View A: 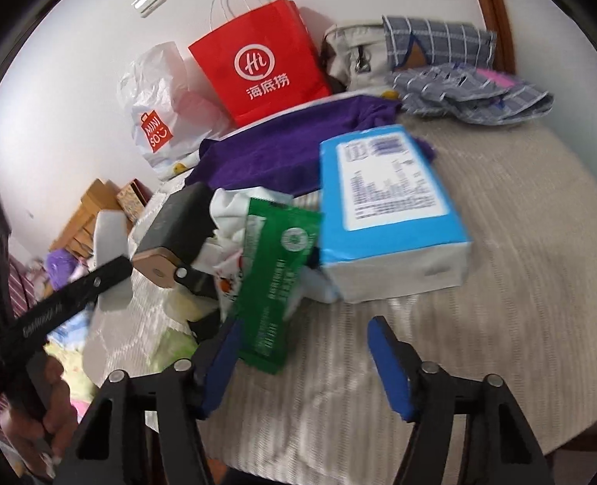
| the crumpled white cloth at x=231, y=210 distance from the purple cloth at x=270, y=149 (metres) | 0.247 |
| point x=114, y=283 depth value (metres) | 0.143 |
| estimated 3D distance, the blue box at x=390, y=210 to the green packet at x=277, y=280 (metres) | 0.089 |
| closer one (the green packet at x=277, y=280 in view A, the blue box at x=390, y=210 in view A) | blue box |
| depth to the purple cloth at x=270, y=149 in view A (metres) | 0.399 |
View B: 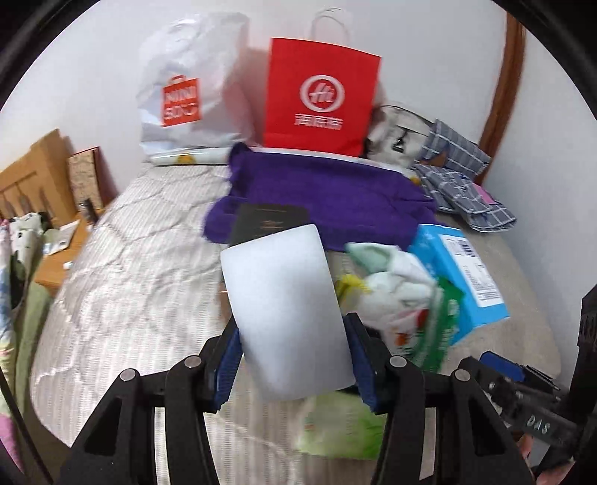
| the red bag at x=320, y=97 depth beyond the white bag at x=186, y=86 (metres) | 0.083 |
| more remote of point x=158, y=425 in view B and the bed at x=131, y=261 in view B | bed at x=131, y=261 in view B |
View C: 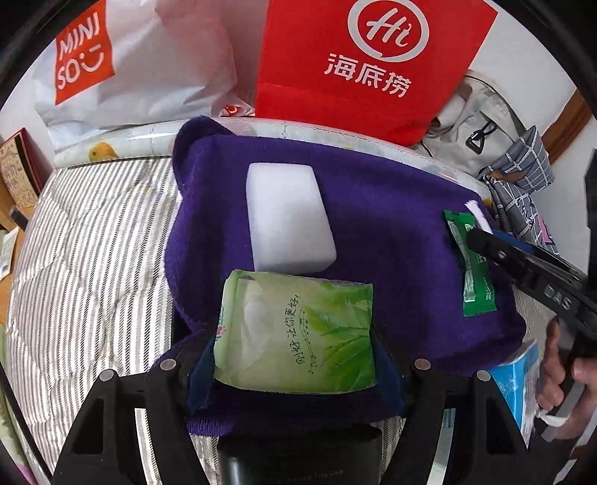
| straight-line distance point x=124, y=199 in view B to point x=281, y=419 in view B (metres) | 0.422 |
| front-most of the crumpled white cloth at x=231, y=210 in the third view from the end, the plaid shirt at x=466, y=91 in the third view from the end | crumpled white cloth |
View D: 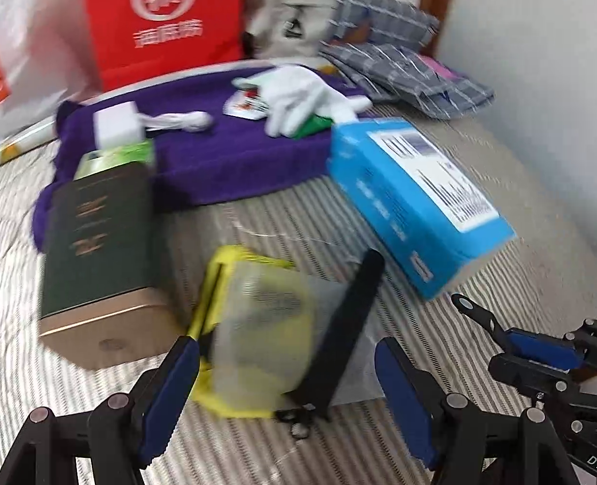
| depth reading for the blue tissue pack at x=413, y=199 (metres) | 0.195 |
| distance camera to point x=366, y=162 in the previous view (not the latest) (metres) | 0.191 |
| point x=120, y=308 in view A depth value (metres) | 0.149 |
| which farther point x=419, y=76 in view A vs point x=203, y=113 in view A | point x=203, y=113 in view A |
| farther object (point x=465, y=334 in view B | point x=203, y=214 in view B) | point x=203, y=214 in view B |
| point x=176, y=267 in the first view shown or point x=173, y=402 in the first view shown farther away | point x=176, y=267 in the first view shown |
